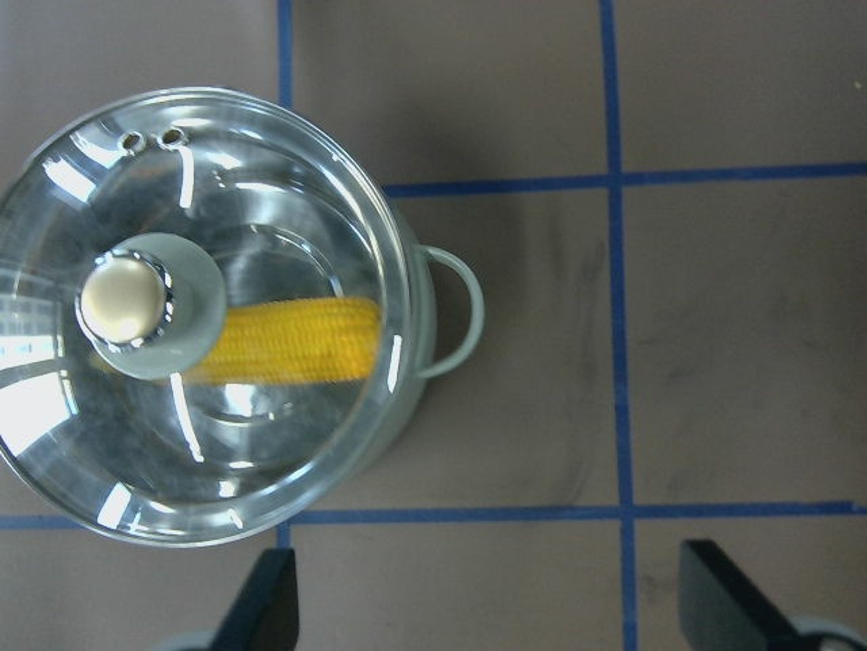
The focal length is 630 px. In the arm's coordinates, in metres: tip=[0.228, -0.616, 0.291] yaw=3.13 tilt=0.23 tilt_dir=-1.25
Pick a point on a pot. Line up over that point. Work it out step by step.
Pot: at (218, 312)
Going straight down, the gripper lands at: (486, 457)
Gap right in the image ≈ -0.120 m
Gap up in the image ≈ 0.081 m
Image right, in the arm's axes = (cos(yaw), sin(yaw)) = (cos(3.13), sin(3.13)) = (-1.000, 0.012)
Image up, in the arm's axes = (-sin(yaw), cos(yaw)) = (-0.012, -1.000)
Move = gap right * image right + gap up * image up = -0.120 * (-1.000, 0.012) + 0.081 * (-0.012, -1.000) = (0.119, -0.082) m
Target = tip + move = (0.228, -0.616) + (0.119, -0.082) = (0.347, -0.698) m
Length of the move = sqrt(0.119^2 + (-0.082)^2) = 0.145 m
Already lined up (within 0.02 m)? 0.145 >= 0.02, so no
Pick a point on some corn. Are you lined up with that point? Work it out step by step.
Corn: at (305, 339)
Going straight down, the gripper lands at: (486, 457)
Gap right in the image ≈ -0.103 m
Gap up in the image ≈ 0.076 m
Image right, in the arm's axes = (cos(yaw), sin(yaw)) = (cos(3.13), sin(3.13)) = (-1.000, 0.012)
Image up, in the arm's axes = (-sin(yaw), cos(yaw)) = (-0.012, -1.000)
Move = gap right * image right + gap up * image up = -0.103 * (-1.000, 0.012) + 0.076 * (-0.012, -1.000) = (0.102, -0.077) m
Target = tip + move = (0.228, -0.616) + (0.102, -0.077) = (0.330, -0.693) m
Length of the move = sqrt(0.102^2 + (-0.077)^2) = 0.128 m
Lined up (within 0.02 m)? 0.128 >= 0.02, so no
